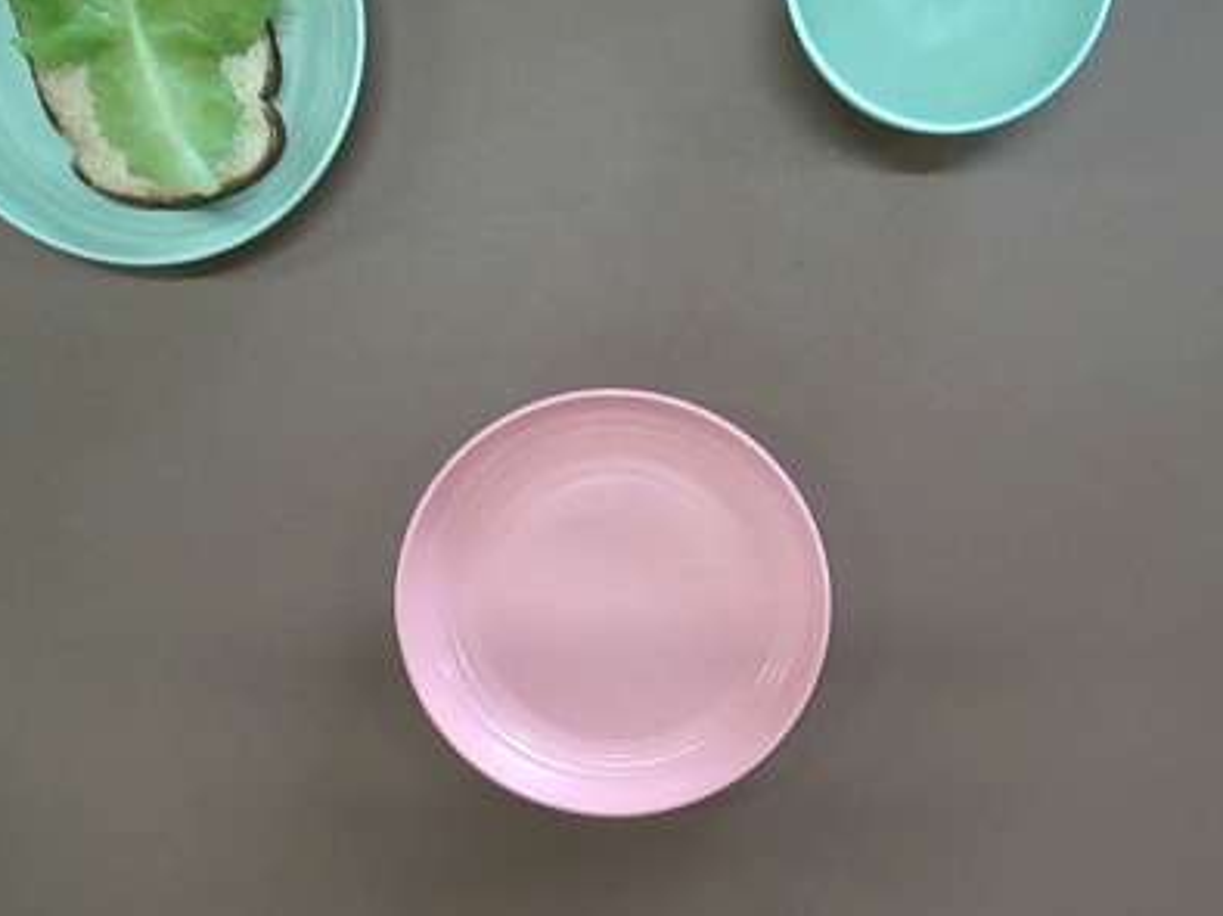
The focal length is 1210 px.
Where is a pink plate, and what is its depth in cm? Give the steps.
Pixel: (613, 585)
Opposite edges: (395, 603), (827, 603)
Apparent size = 827 - 395 = 432 px
True size ≈ 19.7 cm
Depth = focal length * true size / apparent size = 1210 * 19.7 / 432 = 55.2 cm
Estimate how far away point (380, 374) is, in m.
0.55
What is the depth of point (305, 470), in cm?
55.9
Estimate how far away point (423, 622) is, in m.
0.56
